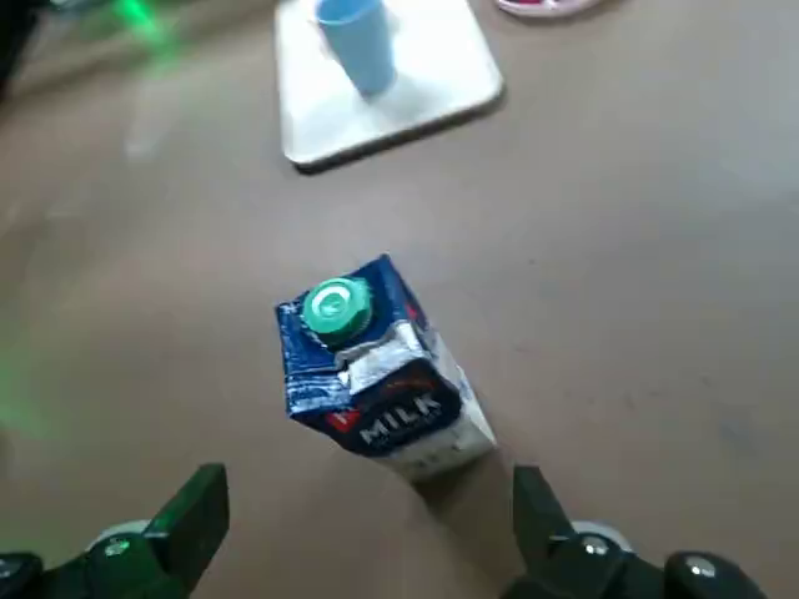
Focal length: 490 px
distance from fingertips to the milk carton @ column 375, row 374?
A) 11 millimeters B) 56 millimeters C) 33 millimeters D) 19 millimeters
B)
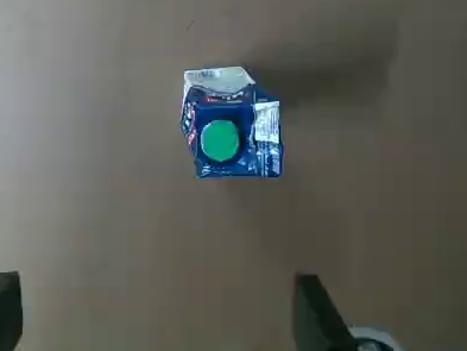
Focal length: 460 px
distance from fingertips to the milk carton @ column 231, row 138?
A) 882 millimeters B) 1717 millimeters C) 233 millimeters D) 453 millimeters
C)
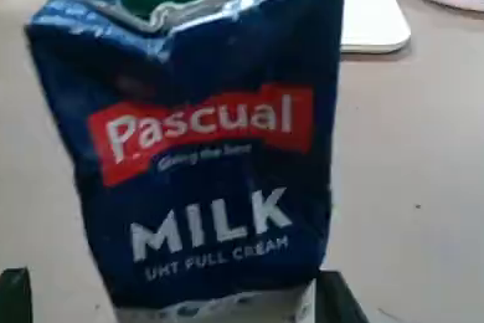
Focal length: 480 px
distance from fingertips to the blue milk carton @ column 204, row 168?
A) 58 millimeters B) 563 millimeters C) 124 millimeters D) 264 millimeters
A)
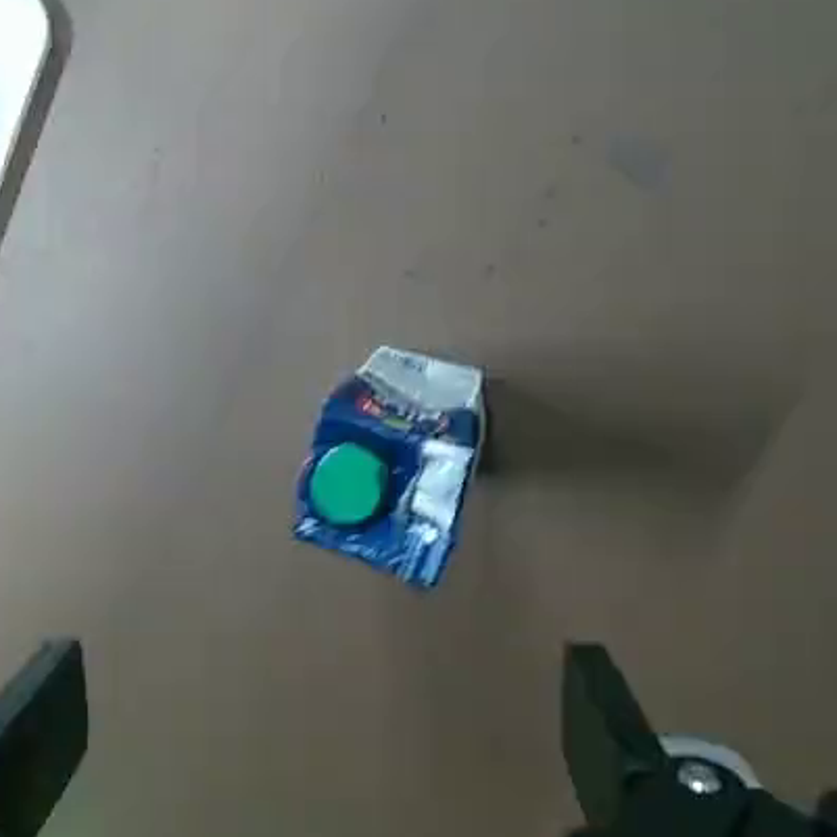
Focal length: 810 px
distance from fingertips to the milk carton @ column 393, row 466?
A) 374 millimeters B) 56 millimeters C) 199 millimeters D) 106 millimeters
C)
